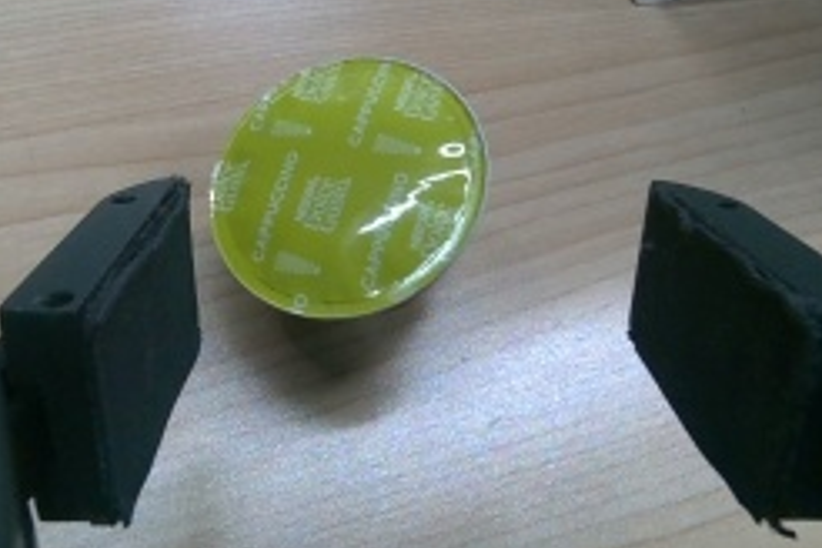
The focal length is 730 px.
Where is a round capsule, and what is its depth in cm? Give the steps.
Location: (352, 185)
Edge pixels: (212, 188), (482, 188)
Size in pixels = 482 - 212 = 270 px
Physical size ~ 4.9 cm
Depth = focal length * physical size / size in pixels = 730 * 4.9 / 270 = 13.2 cm
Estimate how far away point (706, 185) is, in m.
0.195
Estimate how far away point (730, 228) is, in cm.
8.9
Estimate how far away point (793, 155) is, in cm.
20.6
